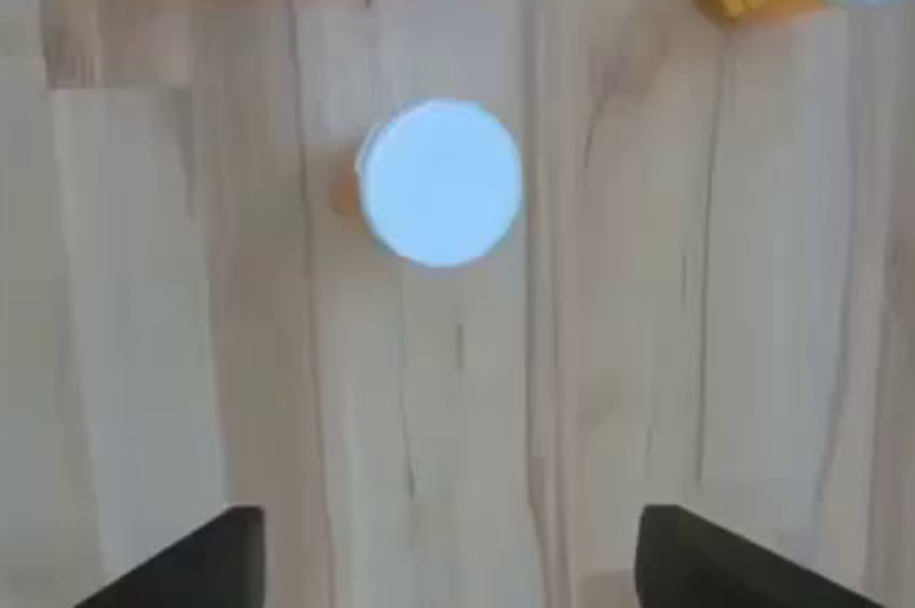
1. Can you estimate how wide the white cap @ x=442, y=188 actually is, in centimeters?
4.5 cm.
2. camera to the white cap @ x=442, y=188 distance pls
Give it in centimeters.
24.4 cm.
